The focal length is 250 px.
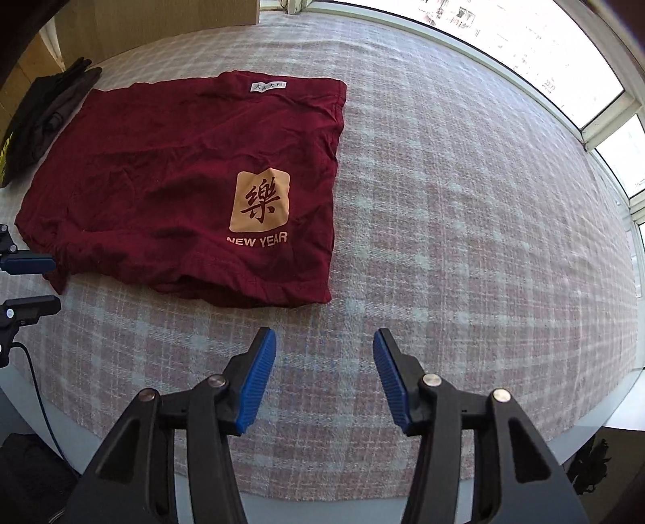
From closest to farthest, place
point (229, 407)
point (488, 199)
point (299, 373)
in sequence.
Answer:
1. point (229, 407)
2. point (299, 373)
3. point (488, 199)

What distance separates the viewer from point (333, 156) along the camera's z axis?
0.646 ft

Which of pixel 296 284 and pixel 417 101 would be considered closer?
pixel 296 284

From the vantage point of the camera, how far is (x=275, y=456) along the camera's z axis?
0.144 meters

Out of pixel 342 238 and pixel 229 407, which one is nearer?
pixel 229 407

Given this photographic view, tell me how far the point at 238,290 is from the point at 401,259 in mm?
126

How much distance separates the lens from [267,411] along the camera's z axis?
152mm

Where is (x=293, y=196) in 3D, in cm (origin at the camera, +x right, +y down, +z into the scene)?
(-2.2, -5.5, 18.2)

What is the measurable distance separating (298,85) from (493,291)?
11.64 inches

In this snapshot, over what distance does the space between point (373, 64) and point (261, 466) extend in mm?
478

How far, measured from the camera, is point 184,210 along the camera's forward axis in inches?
6.85

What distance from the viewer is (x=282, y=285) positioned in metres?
0.167

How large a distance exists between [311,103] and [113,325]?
0.906ft

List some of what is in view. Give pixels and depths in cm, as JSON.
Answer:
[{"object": "checked cloth", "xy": [464, 202], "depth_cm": 21.8}]

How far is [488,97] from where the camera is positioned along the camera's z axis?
294mm

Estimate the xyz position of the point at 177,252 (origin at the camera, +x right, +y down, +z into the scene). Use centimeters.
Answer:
(-10.9, -1.3, 16.4)

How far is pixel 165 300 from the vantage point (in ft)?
0.531

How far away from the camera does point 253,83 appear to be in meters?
0.215
